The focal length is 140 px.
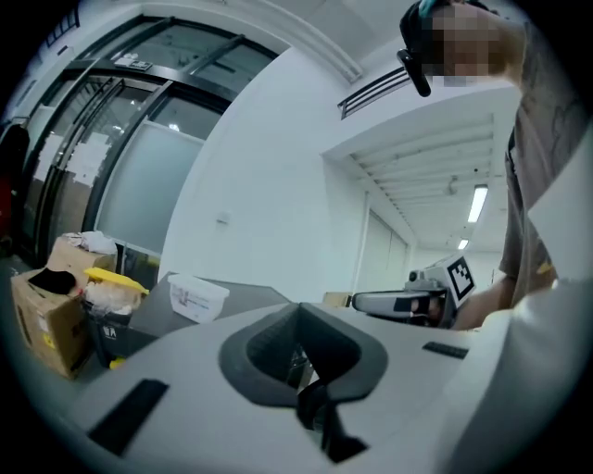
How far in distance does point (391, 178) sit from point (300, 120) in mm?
1650

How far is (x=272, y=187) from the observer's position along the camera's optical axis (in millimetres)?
1264

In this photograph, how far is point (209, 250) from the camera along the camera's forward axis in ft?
3.235

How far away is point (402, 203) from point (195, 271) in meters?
3.572

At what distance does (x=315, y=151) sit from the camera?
1.538 m

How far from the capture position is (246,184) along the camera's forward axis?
1.130 meters

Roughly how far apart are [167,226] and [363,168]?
263.5 cm

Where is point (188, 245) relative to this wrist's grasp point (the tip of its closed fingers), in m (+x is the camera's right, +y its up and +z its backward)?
(-0.820, -0.020, -0.782)

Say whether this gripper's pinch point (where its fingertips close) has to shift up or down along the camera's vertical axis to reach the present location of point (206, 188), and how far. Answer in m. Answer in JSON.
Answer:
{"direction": "up", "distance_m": 0.426}

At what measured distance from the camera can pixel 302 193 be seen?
1448 millimetres

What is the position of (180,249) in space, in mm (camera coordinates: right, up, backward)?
(-865, -100, -856)

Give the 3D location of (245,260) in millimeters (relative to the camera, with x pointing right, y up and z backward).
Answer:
(-447, -211, -1145)

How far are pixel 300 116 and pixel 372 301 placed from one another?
1.985 meters

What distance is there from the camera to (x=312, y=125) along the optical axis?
4.938 feet

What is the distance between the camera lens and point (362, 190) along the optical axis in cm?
216.5

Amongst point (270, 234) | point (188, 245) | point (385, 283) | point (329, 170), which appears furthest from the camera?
point (385, 283)

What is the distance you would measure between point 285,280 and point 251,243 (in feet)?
1.663

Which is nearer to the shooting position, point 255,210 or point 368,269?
point 255,210

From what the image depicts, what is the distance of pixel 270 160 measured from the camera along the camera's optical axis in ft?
4.048

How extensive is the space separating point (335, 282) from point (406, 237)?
11.965 ft

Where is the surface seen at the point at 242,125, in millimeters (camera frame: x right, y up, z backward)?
(-514, 1036, -1057)

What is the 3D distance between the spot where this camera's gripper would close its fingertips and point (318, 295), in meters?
1.674

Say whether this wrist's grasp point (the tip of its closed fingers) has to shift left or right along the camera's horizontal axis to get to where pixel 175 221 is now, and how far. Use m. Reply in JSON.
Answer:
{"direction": "left", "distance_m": 0.896}

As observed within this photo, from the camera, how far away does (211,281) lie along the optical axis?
61.1cm

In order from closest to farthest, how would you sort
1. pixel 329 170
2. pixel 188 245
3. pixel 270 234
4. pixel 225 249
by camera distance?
1. pixel 188 245
2. pixel 225 249
3. pixel 270 234
4. pixel 329 170

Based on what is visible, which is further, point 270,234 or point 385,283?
point 385,283

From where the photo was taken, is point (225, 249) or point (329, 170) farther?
point (329, 170)
